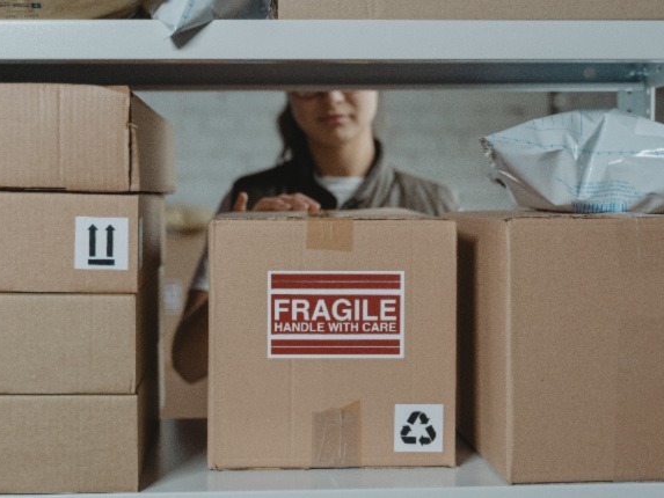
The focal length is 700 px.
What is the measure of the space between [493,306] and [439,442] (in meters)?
0.17

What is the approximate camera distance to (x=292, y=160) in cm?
195

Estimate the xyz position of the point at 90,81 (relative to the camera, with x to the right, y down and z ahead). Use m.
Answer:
(-0.37, -0.26, 1.07)

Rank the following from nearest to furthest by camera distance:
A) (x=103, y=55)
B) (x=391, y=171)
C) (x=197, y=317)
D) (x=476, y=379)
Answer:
(x=103, y=55) → (x=476, y=379) → (x=197, y=317) → (x=391, y=171)

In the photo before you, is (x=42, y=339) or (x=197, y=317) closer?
(x=42, y=339)

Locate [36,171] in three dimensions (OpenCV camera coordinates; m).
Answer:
(-0.31, -0.08, 0.73)

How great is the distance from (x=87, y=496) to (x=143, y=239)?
0.29 meters

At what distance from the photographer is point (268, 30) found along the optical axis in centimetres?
74

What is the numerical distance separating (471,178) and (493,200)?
0.17 m

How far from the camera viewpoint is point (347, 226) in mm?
781

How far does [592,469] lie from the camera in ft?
2.58

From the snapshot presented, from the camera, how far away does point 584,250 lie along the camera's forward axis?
0.77m

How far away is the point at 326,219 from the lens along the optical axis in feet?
2.58

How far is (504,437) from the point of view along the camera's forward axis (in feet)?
2.61

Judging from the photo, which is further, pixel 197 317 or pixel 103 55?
pixel 197 317

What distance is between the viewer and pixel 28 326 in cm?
73

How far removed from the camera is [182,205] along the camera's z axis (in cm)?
347

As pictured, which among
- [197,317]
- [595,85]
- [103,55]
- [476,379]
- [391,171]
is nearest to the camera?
[103,55]

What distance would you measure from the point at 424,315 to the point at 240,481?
0.28m

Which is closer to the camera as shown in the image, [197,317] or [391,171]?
[197,317]

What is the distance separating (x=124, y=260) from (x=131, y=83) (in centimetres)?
46

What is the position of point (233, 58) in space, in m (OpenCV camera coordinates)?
(-0.10, -0.20, 0.74)

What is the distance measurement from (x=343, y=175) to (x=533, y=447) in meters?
1.29
